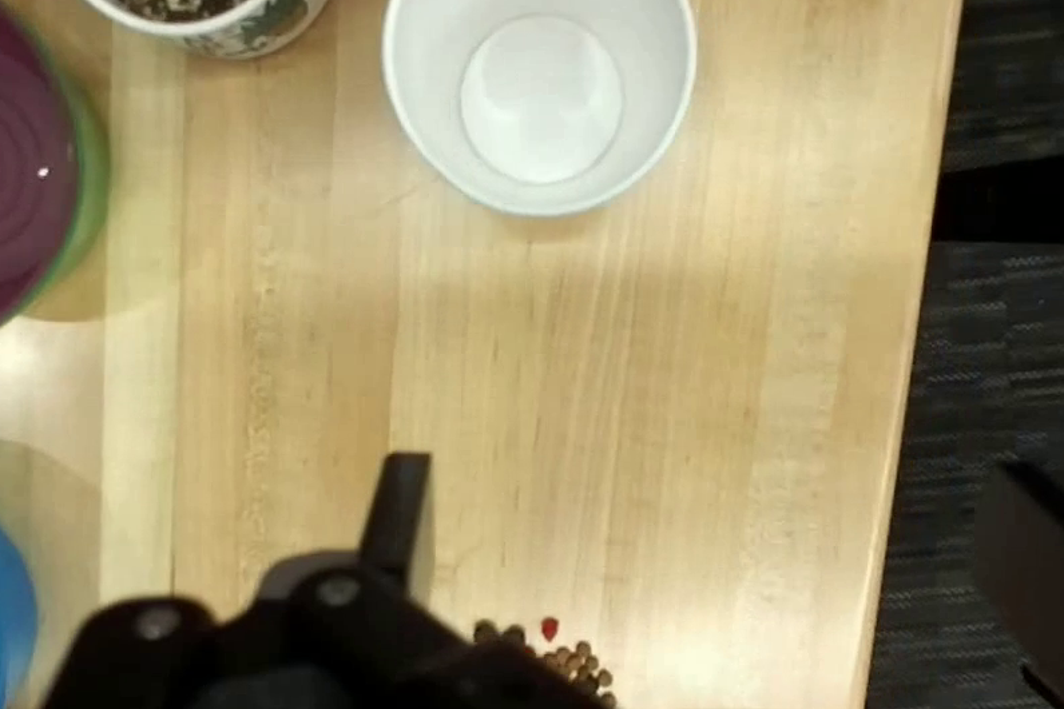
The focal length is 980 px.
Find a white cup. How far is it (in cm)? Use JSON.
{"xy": [540, 34], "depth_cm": 32.4}
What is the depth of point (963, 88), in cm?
126.2
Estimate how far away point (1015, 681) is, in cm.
140.2
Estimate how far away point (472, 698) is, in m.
0.088
